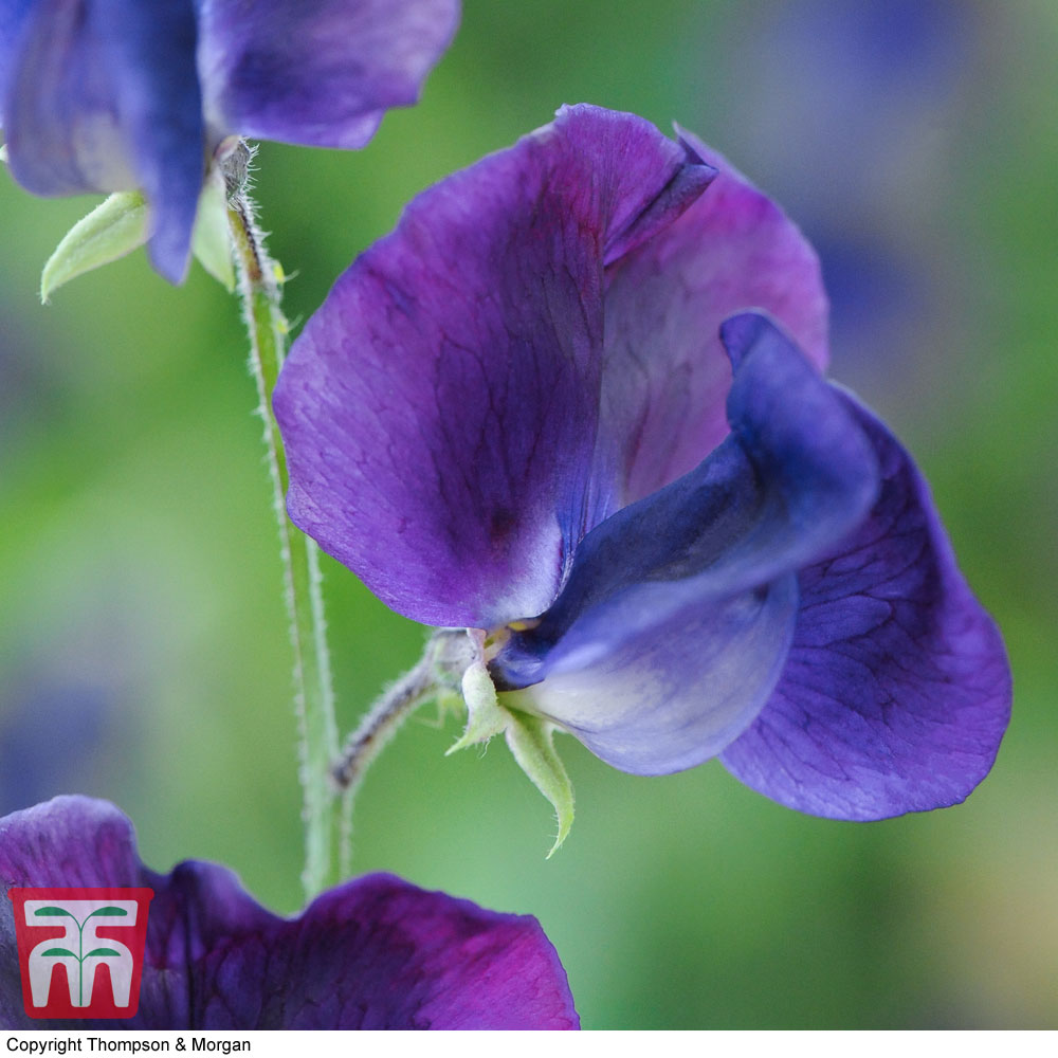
measured distance the flower stalk located at 291,547 to the standard petal located at 473,374 (mm) ... 18
breadth of the flower stalk located at 291,547 (mm) ... 2
the flower stalk located at 291,547 depth (mm) ... 120
the standard petal located at 473,374 z-depth (mm) ... 107
